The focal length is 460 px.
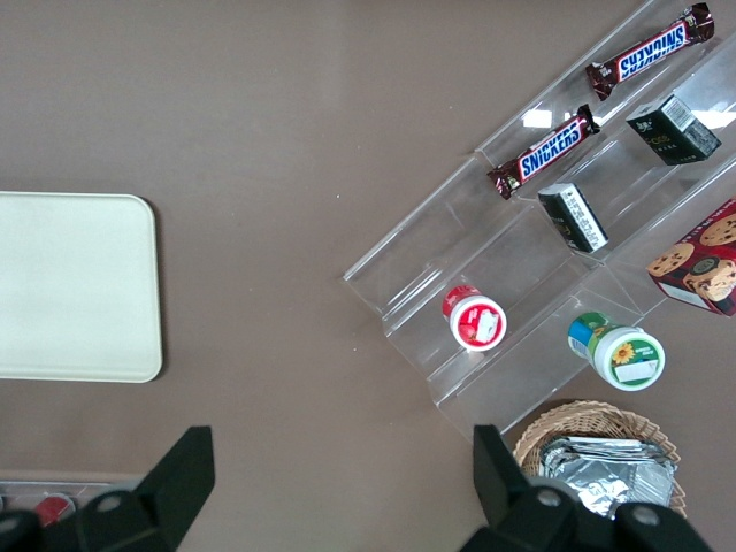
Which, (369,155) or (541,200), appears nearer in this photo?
(541,200)

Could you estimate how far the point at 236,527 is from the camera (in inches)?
26.91

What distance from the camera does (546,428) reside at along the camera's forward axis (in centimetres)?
61.7

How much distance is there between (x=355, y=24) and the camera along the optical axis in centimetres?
56.0

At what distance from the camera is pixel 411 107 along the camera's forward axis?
575 millimetres

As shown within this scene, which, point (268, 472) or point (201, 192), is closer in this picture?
point (201, 192)

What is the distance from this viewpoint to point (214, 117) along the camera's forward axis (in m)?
0.584

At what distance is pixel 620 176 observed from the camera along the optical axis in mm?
580

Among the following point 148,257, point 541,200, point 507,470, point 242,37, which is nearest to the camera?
point 507,470

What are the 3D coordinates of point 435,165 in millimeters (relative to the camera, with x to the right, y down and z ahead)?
(77, -138, 586)

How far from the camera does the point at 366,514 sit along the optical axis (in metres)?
0.674

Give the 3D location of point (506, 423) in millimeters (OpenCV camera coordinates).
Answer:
(153, 176, 532)

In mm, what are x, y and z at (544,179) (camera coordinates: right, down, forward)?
(211, -116, 570)

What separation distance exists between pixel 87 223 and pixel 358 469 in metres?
0.503

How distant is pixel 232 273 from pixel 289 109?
22.6cm

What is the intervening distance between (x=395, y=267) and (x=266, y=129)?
24.3 centimetres

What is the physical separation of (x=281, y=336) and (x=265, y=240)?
133 millimetres

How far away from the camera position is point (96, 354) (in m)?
0.642

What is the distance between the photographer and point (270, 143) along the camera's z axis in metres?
0.587

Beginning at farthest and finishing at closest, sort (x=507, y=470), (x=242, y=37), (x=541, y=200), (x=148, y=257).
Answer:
1. (x=148, y=257)
2. (x=242, y=37)
3. (x=541, y=200)
4. (x=507, y=470)

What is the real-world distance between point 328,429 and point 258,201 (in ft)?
1.094

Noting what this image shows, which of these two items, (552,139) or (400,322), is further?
(400,322)

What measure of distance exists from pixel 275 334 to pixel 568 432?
16.57 inches
